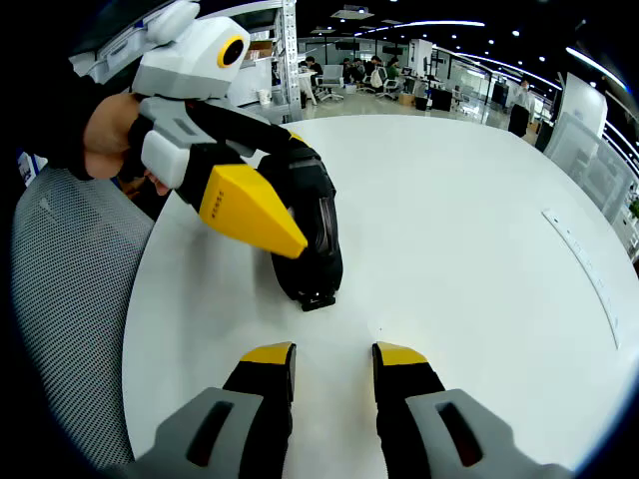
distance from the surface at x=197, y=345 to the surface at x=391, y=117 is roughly 593 millimetres
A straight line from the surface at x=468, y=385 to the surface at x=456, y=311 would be 60 millimetres long.
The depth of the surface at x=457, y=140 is 374 millimetres.
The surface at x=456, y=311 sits 135 millimetres from the camera.
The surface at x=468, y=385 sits 96 millimetres from the camera.
